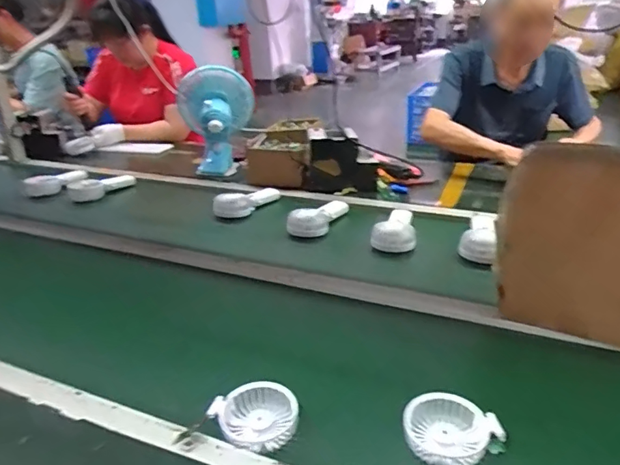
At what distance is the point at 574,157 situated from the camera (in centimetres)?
57.1

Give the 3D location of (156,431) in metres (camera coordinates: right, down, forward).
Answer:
(-0.177, 0.229, 0.566)

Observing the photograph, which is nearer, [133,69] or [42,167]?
[42,167]

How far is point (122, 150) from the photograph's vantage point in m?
1.860

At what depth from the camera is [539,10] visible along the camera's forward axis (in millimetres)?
1288

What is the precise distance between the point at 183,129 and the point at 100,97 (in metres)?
0.372

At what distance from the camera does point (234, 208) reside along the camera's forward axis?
120.5 centimetres

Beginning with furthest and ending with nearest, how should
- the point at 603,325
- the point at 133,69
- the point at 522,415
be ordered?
1. the point at 133,69
2. the point at 522,415
3. the point at 603,325

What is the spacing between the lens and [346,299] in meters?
0.856

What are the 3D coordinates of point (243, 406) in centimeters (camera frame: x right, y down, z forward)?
(-8.2, 21.5, 61.0)

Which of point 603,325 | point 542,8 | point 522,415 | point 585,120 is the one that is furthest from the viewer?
point 585,120

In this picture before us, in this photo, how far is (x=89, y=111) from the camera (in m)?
1.998

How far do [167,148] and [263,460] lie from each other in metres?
1.576

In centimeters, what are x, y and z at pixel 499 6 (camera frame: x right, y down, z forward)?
(51.1, -60.8, 132.5)

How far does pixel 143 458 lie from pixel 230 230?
663 millimetres

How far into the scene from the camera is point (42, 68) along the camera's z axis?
2.290m

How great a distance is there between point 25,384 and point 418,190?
3.221 feet

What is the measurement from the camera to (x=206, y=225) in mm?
1137

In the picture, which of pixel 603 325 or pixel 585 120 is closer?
pixel 603 325

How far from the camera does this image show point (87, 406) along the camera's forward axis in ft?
2.026

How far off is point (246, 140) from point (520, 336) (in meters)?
1.066

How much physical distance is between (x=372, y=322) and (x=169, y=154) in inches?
51.93

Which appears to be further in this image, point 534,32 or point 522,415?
point 534,32
